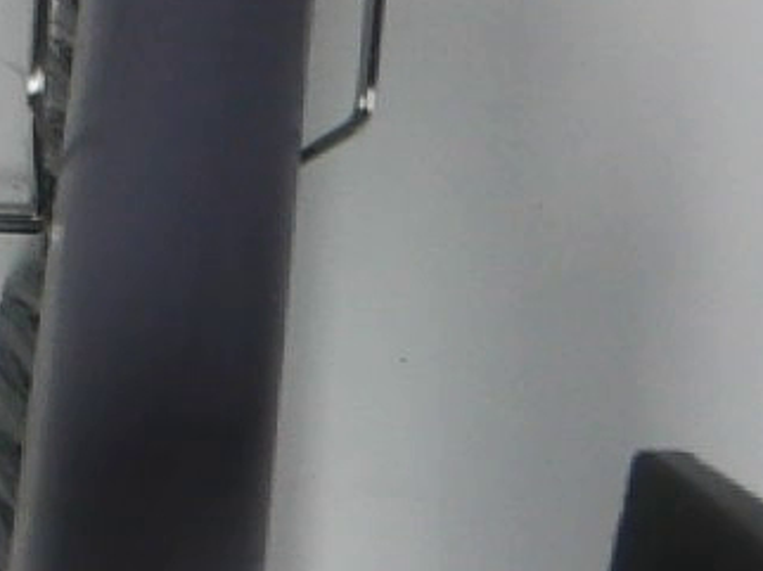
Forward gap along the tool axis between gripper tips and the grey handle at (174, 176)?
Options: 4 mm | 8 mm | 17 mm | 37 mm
37 mm

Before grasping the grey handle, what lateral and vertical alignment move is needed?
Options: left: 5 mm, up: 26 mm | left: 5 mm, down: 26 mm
left: 5 mm, up: 26 mm

